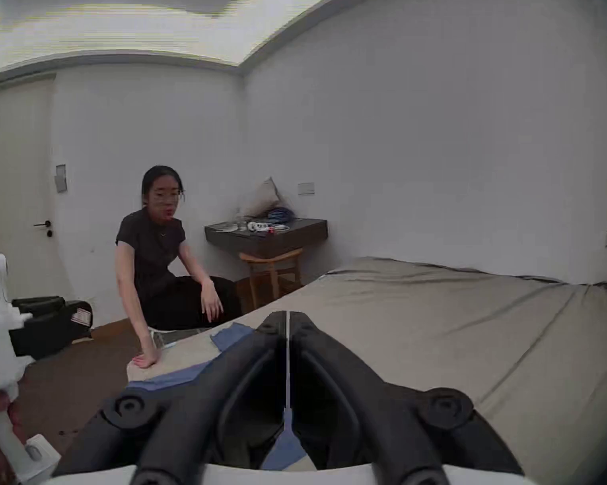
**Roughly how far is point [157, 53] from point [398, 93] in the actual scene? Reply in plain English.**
The distance of point [157, 53] from point [398, 93] is about 2.02 m.

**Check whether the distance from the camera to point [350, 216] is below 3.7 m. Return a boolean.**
True

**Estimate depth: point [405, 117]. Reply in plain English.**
Point [405, 117] has a depth from the camera of 1.10 m.

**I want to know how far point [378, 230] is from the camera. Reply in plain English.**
In camera coordinates, point [378, 230] has a depth of 1.43 m.

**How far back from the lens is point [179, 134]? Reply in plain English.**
Point [179, 134] sits 1.66 m from the camera.

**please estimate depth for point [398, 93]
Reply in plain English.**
Point [398, 93] appears at a camera distance of 1.07 m.

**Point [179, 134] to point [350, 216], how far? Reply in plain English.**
As the crow flies, point [179, 134] to point [350, 216] is 1.64 m.

